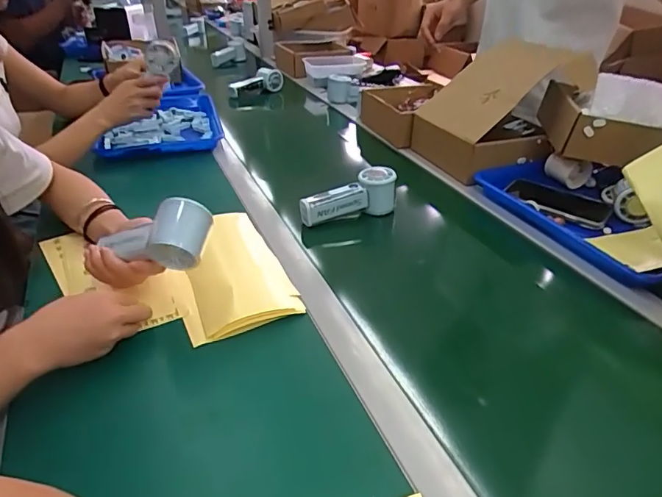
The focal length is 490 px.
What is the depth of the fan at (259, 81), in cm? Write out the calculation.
Opposite edges: (228, 86), (283, 78)
Actual size ≈ 15.3 cm
Size in the image = √((283 − 228)² + (86 − 78)²) = 56 px
Depth = focal length × actual size / size in the image = 490 × 15.3 / 56 = 133.9 cm
